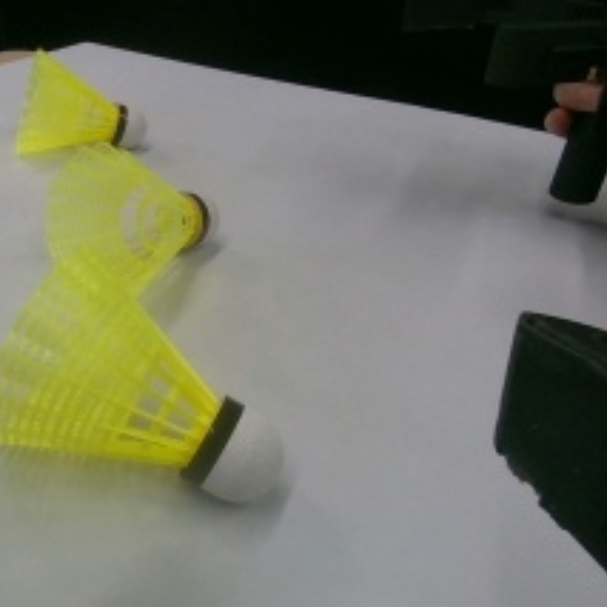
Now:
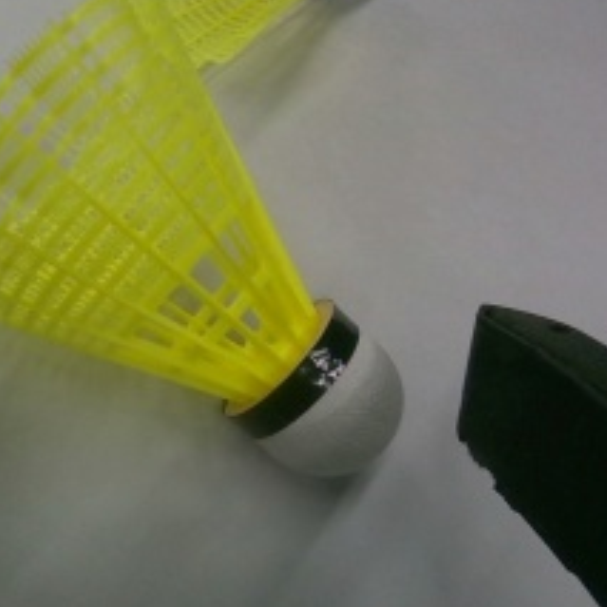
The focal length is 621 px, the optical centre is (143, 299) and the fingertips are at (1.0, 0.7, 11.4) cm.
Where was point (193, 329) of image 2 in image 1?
[147, 435]
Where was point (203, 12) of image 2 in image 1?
[119, 274]
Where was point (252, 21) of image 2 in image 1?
[146, 274]
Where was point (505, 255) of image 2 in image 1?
[334, 371]
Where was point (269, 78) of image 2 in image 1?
[168, 302]
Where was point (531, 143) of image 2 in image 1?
[336, 312]
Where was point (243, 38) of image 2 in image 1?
[143, 284]
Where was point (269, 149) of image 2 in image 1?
[177, 339]
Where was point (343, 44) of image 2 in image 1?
[208, 278]
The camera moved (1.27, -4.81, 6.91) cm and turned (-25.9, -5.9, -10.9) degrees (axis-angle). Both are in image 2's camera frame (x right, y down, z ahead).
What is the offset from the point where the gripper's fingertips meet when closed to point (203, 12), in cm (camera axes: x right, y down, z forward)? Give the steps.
Same point in image 1: (119, 274)
Lens distortion: small
With the camera's turn undone = (119, 274) rotated by (25.9, 5.9, 10.9) degrees = (220, -31)
Parallax in y = -31 - 12 = -43 px
Pixels from centre = -31 - 299 = -330 px
Depth = (focal length × move down - pixels from centre × move ahead) / parallax = (621 × (-4.81) - (-330) × 6.91) / (-43) = (-2987.01 - (-2280.3)) / (-43) = -706.71 / (-43) = 16.4 cm
Right of the camera = (x - centre x) × depth / focal length = (203 - 143) × 16.4 / 621 = 1.6 cm
Down from the camera = (y - centre y) × depth / focal length = (12 - 299) × 16.4 / 621 = -7.6 cm
From the fingertips = (right, down, depth) - fingertips = (1.6, -7.6, 16.4) - (1.0, 0.7, 11.4) = (0.6, -8.3, 5.0) cm
Between the fingers? no
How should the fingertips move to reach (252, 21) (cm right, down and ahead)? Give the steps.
Same point in image 1: (146, 274)
Lens distortion: small
With the camera's turn undone = (146, 274) rotated by (25.9, 5.9, 10.9) degrees = (251, -26)
Parallax in y = -26 - 21 = -47 px
Pixels from centre = -26 - 299 = -325 px
Depth = (focal length × move down - pixels from centre × move ahead) / parallax = (621 × (-4.81) - (-325) × 6.91) / (-47) = (-2987.01 - (-2245.75)) / (-47) = -741.26 / (-47) = 15.8 cm
Right of the camera = (x - centre x) × depth / focal length = (252 - 143) × 15.8 / 621 = 2.8 cm
Down from the camera = (y - centre y) × depth / focal length = (21 - 299) × 15.8 / 621 = -7.1 cm
From the fingertips = (right, down, depth) - fingertips = (2.8, -7.1, 15.8) - (1.0, 0.7, 11.4) = (1.8, -7.8, 4.4) cm
Between the fingers? no
